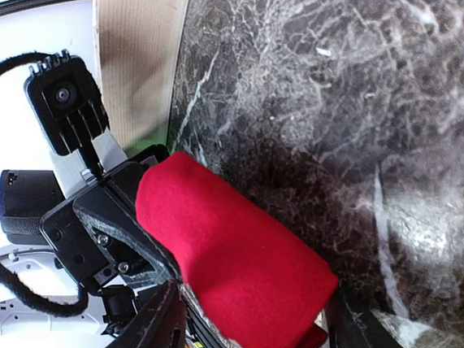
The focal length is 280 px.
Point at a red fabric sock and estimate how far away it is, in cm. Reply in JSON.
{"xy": [258, 283], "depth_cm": 7.7}
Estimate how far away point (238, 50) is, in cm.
10.7
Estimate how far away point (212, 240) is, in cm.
8.7
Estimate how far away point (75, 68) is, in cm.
11.8
